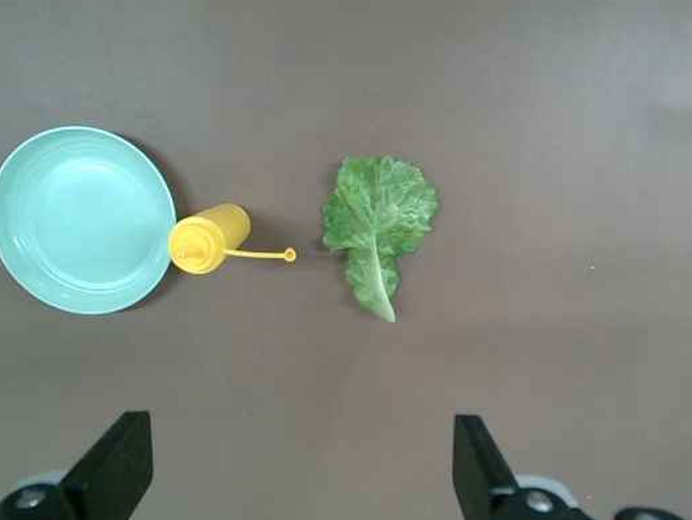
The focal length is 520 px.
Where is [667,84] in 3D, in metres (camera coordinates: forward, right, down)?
(0.528, 0.334, -0.182)

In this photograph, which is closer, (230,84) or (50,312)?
(230,84)

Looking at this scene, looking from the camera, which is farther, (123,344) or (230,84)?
(123,344)

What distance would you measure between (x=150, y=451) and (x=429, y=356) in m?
0.46

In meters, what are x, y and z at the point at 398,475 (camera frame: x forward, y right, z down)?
(0.620, 0.062, 0.254)

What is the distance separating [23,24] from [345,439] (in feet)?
1.87

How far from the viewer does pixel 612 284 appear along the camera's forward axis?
571 mm

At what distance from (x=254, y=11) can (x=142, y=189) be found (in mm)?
218

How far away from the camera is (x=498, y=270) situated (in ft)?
1.87

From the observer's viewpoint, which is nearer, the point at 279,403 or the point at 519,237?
the point at 519,237

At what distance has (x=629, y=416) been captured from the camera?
0.60m

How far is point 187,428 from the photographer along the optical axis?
60.8cm

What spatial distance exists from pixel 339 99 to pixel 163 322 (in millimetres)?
314

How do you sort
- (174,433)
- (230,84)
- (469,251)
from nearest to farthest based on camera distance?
(230,84) → (469,251) → (174,433)

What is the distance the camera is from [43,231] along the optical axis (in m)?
0.56

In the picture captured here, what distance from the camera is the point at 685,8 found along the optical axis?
513 millimetres

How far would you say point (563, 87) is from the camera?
52.9 centimetres

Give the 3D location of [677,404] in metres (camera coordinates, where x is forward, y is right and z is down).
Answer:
(0.600, 0.382, 0.166)

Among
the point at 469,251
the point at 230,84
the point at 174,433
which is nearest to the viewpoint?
the point at 230,84

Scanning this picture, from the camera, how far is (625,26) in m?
0.52

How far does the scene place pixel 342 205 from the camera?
54.9cm

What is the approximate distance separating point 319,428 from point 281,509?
0.384 feet

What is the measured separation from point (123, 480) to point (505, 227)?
0.49 metres
